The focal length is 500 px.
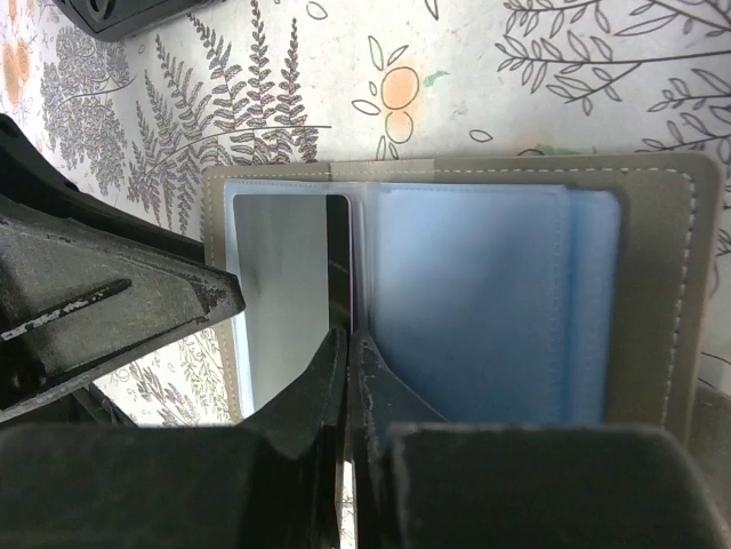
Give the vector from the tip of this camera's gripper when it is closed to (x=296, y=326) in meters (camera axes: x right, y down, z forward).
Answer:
(-0.018, -0.003, 0.015)

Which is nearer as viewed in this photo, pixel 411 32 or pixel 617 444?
pixel 617 444

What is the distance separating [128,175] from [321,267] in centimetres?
16.5

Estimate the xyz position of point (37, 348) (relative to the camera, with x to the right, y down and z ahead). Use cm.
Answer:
(-10.7, 2.4, 15.7)

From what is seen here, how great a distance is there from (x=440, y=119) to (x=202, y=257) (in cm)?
10.8

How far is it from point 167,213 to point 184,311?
0.307ft

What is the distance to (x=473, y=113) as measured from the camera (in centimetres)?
11.9

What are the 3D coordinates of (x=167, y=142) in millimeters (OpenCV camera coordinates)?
(-92, -61, 225)

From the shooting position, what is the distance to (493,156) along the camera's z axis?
118 mm

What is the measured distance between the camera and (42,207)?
0.17 meters

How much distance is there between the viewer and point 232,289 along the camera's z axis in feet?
0.53

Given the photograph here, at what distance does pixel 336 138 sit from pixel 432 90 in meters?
0.04

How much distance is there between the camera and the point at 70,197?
0.18 metres

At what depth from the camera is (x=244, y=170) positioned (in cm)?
18.1

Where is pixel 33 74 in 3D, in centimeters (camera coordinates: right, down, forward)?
(-23.7, -14.3, 34.4)

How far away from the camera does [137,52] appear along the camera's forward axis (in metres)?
0.23

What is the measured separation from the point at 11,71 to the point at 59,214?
11.89 inches

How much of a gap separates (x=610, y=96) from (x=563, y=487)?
91mm

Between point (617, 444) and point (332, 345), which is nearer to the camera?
point (617, 444)

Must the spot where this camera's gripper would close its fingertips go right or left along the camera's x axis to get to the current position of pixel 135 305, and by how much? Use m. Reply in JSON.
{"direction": "left", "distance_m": 0.070}

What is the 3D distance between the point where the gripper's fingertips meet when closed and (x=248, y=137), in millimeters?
87

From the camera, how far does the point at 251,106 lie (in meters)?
0.18

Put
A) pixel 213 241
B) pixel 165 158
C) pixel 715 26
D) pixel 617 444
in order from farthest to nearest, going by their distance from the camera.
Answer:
1. pixel 165 158
2. pixel 213 241
3. pixel 715 26
4. pixel 617 444

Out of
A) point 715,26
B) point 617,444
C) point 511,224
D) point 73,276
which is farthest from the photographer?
point 73,276

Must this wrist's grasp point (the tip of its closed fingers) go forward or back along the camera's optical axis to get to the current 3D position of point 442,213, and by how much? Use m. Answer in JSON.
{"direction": "back", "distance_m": 0.029}

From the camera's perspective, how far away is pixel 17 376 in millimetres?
152

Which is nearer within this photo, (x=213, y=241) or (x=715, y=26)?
(x=715, y=26)
